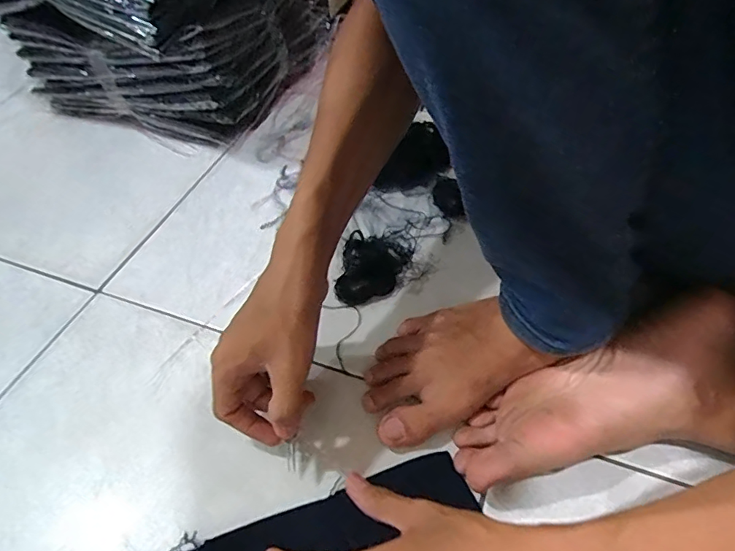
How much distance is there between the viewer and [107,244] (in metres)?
0.53

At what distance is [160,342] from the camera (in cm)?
45.3

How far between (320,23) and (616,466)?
68.1cm

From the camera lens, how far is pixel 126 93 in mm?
622

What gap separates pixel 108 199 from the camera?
0.57 meters

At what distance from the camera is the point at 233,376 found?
13.24 inches

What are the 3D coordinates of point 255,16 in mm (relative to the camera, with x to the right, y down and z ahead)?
(-133, -309, 594)

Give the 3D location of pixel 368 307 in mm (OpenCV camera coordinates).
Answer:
(1, 29, 461)

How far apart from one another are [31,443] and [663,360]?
0.48 meters

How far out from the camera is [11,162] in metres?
0.65

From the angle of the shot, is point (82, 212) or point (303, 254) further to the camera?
point (82, 212)

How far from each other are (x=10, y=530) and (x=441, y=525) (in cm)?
30.1

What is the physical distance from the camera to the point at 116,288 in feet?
1.62

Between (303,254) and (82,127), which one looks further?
(82,127)

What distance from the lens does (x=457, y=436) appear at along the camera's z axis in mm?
375

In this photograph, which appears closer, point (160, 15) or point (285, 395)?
point (285, 395)

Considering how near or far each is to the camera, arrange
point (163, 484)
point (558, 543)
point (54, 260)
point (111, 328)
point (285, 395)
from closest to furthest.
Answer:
point (558, 543), point (285, 395), point (163, 484), point (111, 328), point (54, 260)

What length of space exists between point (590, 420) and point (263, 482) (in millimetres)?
232

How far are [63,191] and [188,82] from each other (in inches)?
8.07

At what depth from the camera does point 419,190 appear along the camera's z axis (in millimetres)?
561

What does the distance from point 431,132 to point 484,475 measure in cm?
38.4

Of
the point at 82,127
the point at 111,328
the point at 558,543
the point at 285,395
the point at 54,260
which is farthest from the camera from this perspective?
the point at 82,127

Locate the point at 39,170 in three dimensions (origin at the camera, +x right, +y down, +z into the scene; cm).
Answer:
(-41.7, -13.4, 63.8)
